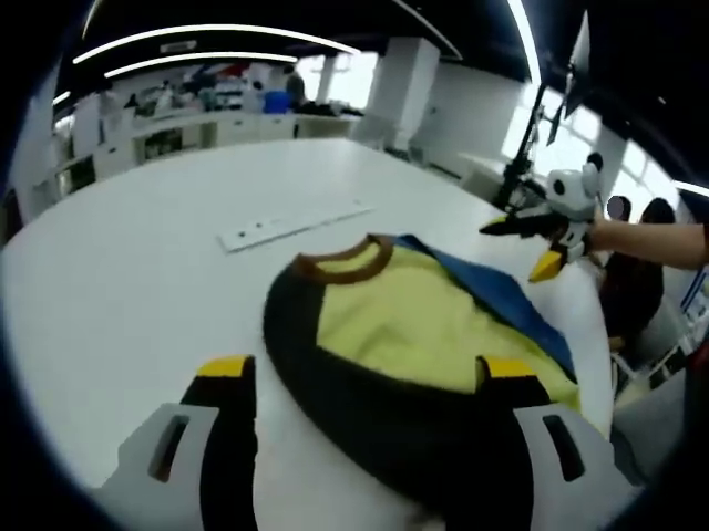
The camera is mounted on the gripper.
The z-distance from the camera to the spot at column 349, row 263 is 28.5 centimetres.
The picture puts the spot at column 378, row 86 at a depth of 360.6 centimetres.
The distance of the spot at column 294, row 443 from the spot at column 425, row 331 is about 16.1 centimetres.
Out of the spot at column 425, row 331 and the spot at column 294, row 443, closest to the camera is the spot at column 294, row 443.
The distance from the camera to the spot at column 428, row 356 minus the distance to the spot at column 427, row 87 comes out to -327.1 centimetres.
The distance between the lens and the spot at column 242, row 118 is 160.4 centimetres.
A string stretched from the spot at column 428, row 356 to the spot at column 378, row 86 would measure 482.9 centimetres.
